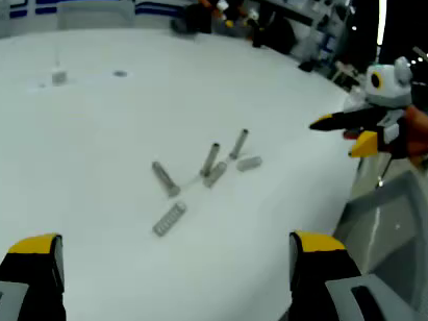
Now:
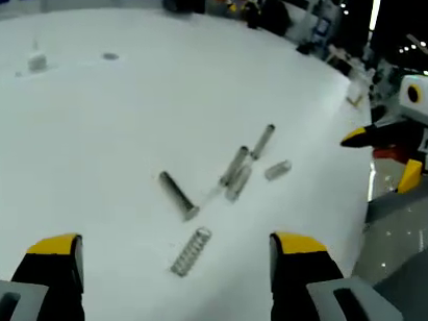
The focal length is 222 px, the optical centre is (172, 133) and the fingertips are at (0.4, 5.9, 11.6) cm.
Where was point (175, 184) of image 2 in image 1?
[163, 170]
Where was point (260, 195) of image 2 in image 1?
[233, 184]
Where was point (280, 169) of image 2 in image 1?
[252, 163]
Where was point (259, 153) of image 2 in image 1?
[238, 153]
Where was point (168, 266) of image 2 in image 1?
[150, 229]
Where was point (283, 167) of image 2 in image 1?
[255, 161]
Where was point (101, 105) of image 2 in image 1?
[111, 112]
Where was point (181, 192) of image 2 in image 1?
[167, 176]
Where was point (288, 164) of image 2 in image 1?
[260, 159]
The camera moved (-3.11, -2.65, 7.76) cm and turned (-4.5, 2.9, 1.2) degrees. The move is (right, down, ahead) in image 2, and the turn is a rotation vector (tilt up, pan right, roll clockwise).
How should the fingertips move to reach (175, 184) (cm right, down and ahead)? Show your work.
In image 1: (163, 170)
Lens distortion: small
With the camera's turn undone = (163, 170) rotated by (4.5, -2.9, -1.2) degrees = (152, 153)
Parallax in y = 153 - 184 = -31 px
Pixels from centre = 153 - 133 = 20 px
Depth = (focal length × move down - pixels from centre × move ahead) / parallax = (222 × (-2.65) - 20 × 7.76) / (-31) = (-588.3 - 155.2) / (-31) = -743.5 / (-31) = 24.0 cm
Right of the camera ≈ 0.2 cm
Down from the camera ≈ 5.6 cm
Offset = (right, down, depth) - fingertips = (0.2, 5.6, 24.0) - (0.4, 5.9, 11.6) = (-0.2, -0.3, 12.4) cm
Between the fingers? no
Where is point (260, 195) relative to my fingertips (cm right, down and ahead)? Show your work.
In image 1: (233, 184)
Lens distortion: too large to triangulate
Depth by eye ≈ 25.7 cm
Right of the camera ≈ 11.1 cm
Down from the camera ≈ 7.8 cm
Offset = (right, down, depth) - fingertips = (11.1, 7.8, 25.7) - (0.4, 5.9, 11.6) = (10.7, 1.9, 14.1) cm
Between the fingers? no
